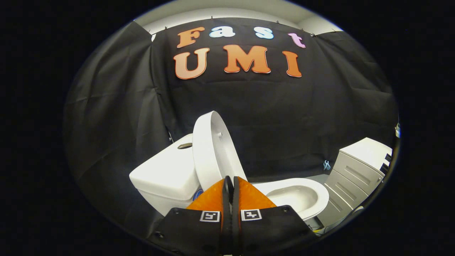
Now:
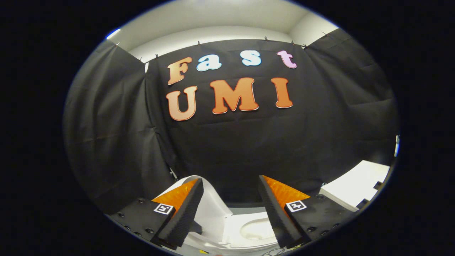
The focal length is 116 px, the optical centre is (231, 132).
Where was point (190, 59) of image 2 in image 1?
[203, 28]
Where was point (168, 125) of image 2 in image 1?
[171, 85]
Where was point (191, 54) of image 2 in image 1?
[204, 25]
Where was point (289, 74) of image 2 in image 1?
[299, 51]
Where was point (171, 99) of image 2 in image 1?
[179, 59]
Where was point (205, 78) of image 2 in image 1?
[217, 43]
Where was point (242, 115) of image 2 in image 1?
[254, 76]
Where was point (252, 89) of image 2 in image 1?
[265, 56]
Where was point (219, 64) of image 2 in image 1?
[233, 34]
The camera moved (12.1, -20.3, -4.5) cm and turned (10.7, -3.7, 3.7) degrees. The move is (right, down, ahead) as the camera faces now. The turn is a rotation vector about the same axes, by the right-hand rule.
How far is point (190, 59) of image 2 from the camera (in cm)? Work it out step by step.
Match in image 1: (203, 28)
Lens distortion: too large to triangulate
Estimated depth ≈ 97.6 cm
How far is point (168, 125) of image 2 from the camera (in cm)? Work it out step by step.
Match in image 1: (171, 85)
Lens distortion: too large to triangulate
Estimated depth ≈ 106.5 cm
